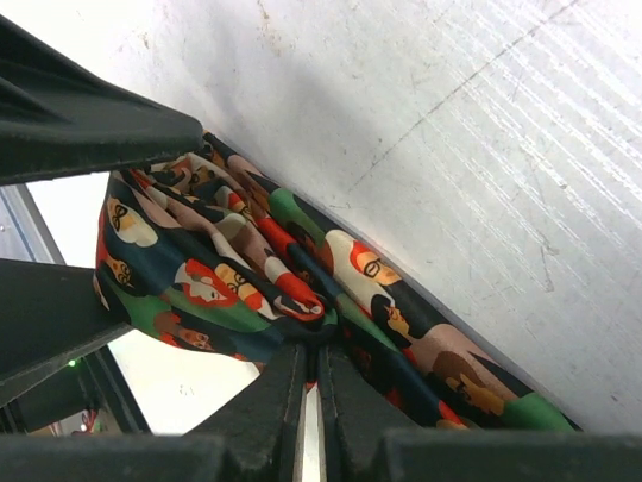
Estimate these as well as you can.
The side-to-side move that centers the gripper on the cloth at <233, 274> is 0.8 in to the left.
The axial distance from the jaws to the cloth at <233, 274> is 0.4 in.
